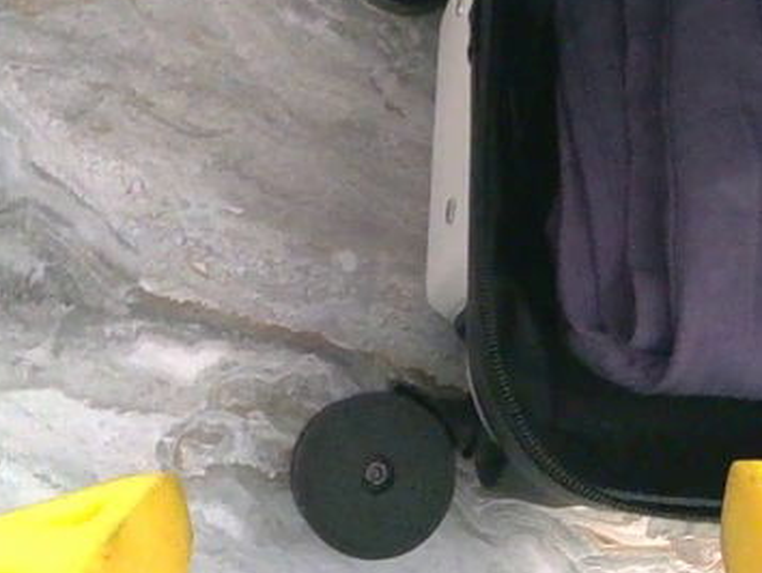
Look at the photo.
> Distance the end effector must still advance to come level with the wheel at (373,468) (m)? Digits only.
0.159
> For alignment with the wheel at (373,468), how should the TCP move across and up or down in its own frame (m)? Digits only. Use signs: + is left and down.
[+0.026, +0.145]
